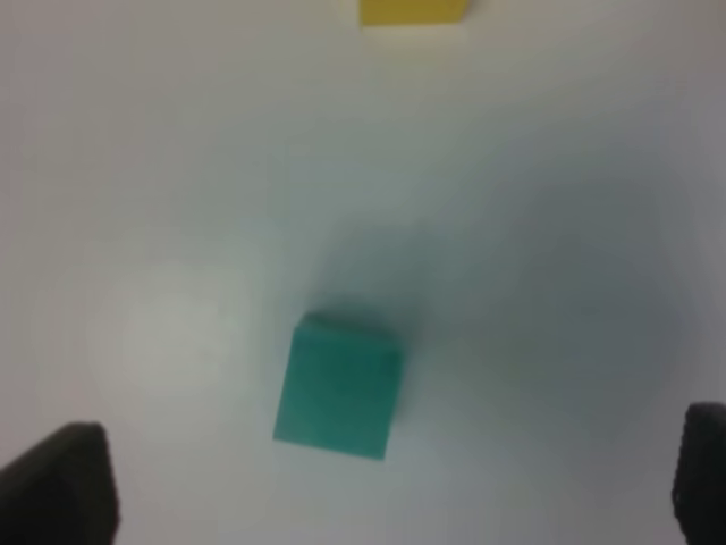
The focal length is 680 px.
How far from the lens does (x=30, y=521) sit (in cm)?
9.2

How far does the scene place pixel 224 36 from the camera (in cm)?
27.0

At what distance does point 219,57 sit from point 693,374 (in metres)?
0.225

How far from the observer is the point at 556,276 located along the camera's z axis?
272 mm

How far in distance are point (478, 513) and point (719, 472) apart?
0.583 ft

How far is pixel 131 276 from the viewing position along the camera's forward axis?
0.884ft

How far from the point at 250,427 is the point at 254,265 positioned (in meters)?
0.064

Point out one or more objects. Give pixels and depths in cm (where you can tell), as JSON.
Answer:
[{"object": "green cube", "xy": [339, 387], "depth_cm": 23.7}, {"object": "yellow cube", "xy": [412, 10]}]

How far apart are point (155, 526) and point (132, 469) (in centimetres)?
2.4

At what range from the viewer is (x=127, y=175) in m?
0.269

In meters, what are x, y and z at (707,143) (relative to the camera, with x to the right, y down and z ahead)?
(0.137, -0.053, 0.273)

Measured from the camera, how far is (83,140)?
0.269 meters

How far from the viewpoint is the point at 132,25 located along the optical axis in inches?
10.61

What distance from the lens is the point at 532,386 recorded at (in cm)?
27.2

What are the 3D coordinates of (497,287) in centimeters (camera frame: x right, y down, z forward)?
(5.5, 0.4, 27.2)
